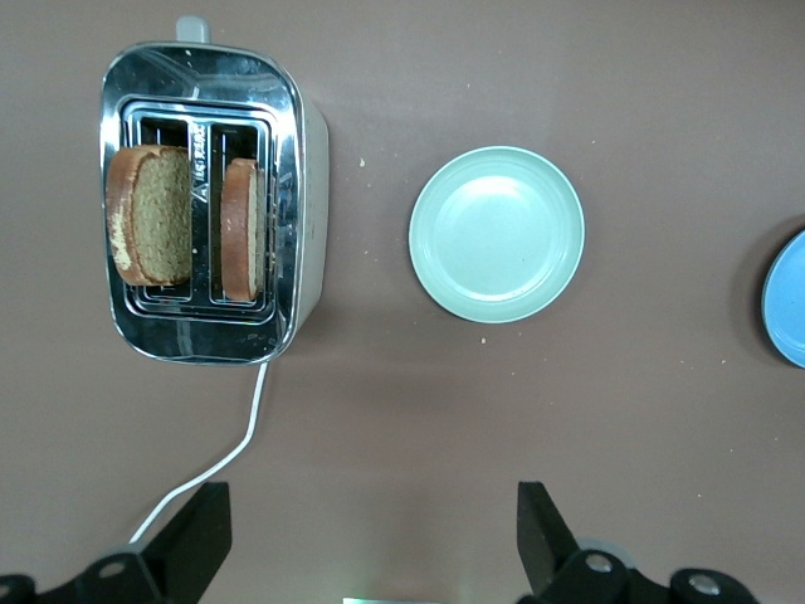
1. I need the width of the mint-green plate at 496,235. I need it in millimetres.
Approx. 198 mm.
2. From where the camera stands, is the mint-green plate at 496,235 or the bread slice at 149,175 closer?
The bread slice.
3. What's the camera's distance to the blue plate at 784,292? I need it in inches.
Approx. 23.3 in.
